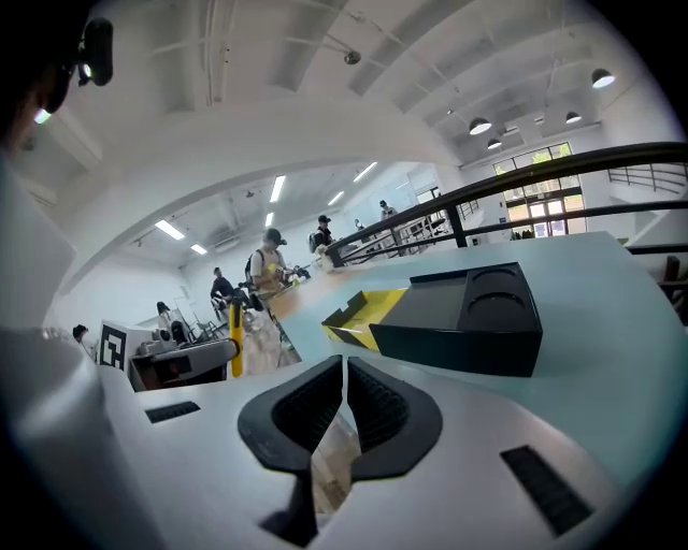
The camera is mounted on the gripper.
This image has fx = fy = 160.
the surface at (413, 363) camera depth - 1.0 feet
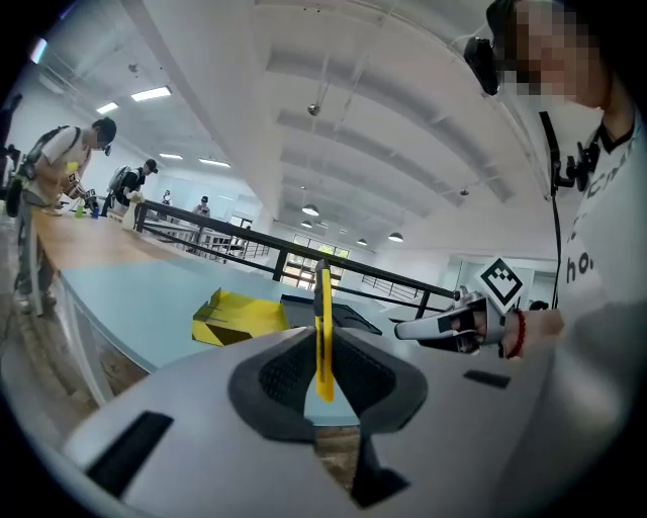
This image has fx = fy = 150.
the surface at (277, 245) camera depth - 3.8 feet
